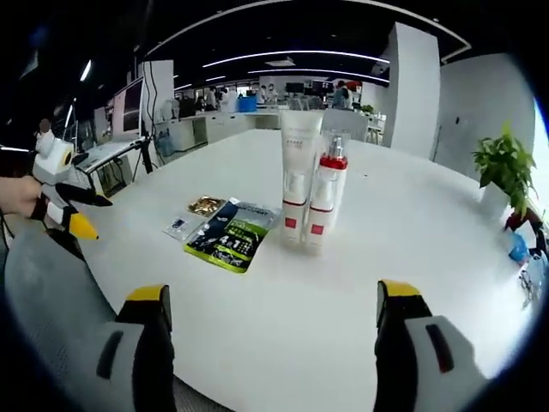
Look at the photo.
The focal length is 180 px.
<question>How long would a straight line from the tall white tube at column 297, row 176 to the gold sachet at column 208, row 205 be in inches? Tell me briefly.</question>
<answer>Roughly 9.1in in a straight line.</answer>
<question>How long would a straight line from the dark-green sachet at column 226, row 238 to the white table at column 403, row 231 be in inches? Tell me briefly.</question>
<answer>Roughly 13.1in in a straight line.</answer>
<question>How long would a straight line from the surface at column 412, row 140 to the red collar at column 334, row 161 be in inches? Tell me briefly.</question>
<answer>Roughly 104.2in in a straight line.</answer>
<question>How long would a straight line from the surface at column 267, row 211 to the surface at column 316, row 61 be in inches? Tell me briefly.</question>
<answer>Roughly 237.8in in a straight line.</answer>
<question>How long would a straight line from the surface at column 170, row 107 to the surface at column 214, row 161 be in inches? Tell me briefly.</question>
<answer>Roughly 143.4in in a straight line.</answer>
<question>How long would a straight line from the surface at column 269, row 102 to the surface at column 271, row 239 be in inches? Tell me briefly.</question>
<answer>Roughly 205.0in in a straight line.</answer>
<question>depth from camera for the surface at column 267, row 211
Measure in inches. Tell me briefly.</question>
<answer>Depth: 13.6in.</answer>
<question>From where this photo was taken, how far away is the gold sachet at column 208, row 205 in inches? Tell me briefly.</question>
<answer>About 14.5in from the camera.</answer>
